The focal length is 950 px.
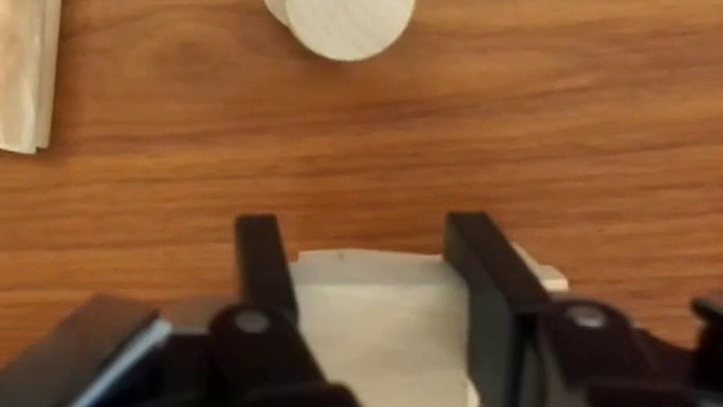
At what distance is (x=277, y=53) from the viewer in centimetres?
27.3

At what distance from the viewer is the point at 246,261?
0.500 feet

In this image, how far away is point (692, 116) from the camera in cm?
28.5

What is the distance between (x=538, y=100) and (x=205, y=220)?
10.2cm

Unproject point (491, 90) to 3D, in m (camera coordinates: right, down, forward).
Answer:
(0.036, -0.033, 0.280)

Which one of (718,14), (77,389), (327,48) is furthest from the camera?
(718,14)

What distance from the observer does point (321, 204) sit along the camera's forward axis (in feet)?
0.93

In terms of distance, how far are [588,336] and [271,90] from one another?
0.539 feet

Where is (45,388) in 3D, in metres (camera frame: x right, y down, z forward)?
(-0.037, 0.022, 0.107)

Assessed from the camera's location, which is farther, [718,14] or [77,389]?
[718,14]

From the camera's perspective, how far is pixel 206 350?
125mm

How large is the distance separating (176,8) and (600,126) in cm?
12.6

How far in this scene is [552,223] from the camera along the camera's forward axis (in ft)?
0.94

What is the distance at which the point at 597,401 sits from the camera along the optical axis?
0.11 m

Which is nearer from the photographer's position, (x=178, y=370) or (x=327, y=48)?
(x=178, y=370)

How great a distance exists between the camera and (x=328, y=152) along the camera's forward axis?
0.28 meters

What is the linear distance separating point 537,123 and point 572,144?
0.01 m

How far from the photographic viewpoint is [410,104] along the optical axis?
0.28 metres

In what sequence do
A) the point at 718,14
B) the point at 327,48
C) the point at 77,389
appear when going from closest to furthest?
the point at 77,389, the point at 327,48, the point at 718,14

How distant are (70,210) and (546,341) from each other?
0.612ft

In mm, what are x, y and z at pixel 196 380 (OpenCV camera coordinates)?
(-22, 23, 123)

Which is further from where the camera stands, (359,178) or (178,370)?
(359,178)
